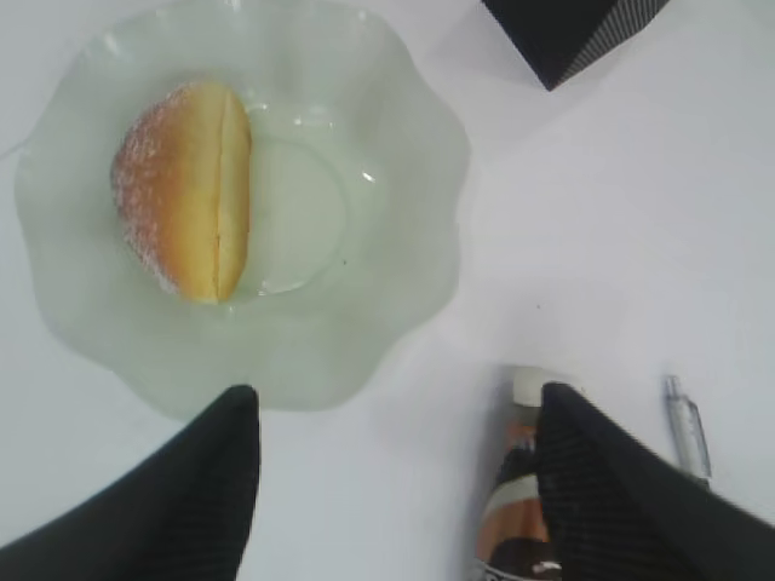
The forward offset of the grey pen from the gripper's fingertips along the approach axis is 7.2 inches.
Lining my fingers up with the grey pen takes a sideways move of 6.3 inches right.
